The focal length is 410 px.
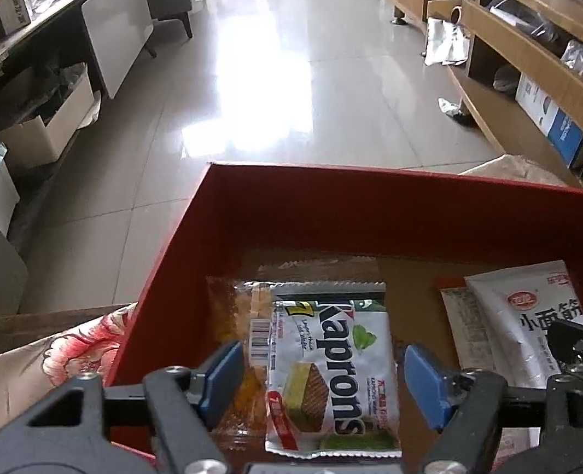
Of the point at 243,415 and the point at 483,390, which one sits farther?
the point at 243,415

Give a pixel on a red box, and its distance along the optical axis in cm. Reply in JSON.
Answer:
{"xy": [409, 204], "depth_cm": 23.5}

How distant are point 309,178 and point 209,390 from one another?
6.37 inches

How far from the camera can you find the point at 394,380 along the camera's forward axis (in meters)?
0.168

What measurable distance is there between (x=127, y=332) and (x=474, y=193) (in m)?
0.201

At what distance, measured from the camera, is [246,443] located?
0.175m

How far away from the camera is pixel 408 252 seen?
25.8 centimetres

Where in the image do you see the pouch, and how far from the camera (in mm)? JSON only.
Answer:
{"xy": [534, 319], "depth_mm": 193}

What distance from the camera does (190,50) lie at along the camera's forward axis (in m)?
1.343

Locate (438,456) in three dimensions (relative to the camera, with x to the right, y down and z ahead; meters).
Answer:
(0.025, 0.038, 0.061)

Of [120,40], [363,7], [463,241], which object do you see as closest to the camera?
[463,241]

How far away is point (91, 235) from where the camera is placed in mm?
718

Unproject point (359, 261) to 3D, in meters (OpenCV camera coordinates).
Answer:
(0.039, 0.014, 0.231)

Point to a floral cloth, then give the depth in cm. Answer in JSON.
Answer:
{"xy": [70, 346], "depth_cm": 24.3}

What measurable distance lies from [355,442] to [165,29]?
180.9 centimetres

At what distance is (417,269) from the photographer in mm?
255

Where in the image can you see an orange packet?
(258, 381)

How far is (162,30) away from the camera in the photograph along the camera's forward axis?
61.10 inches

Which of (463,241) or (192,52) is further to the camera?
(192,52)

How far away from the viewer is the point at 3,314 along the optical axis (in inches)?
17.14

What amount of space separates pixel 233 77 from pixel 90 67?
444mm
